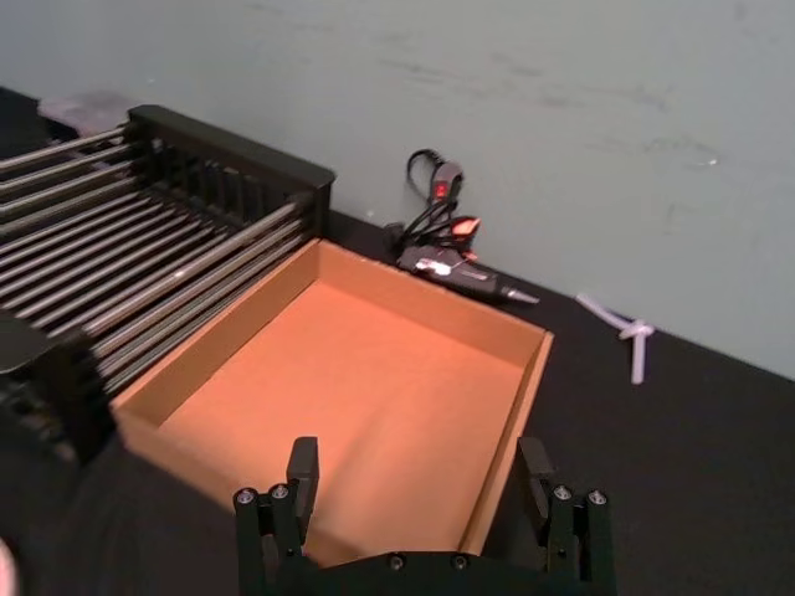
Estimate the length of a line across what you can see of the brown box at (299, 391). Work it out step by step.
Real span ≈ 20.1 cm
Opposite edges: (183, 345), (505, 475)
Span in pixels = √((505 − 183)² + (475 − 345)²) = 347 px
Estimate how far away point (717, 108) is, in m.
0.328
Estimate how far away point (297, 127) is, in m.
0.492
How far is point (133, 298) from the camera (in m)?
0.264
